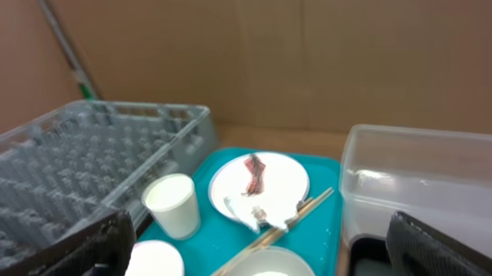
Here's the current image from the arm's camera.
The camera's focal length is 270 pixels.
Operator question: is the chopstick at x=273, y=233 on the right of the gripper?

yes

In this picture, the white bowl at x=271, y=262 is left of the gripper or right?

right

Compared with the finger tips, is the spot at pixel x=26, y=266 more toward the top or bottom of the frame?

bottom

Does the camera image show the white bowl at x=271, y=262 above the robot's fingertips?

no

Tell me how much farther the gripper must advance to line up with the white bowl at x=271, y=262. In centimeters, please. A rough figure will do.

17 cm

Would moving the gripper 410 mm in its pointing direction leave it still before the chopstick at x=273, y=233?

no

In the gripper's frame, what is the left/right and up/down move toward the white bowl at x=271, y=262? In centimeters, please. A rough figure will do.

right 2 cm, then down 23 cm

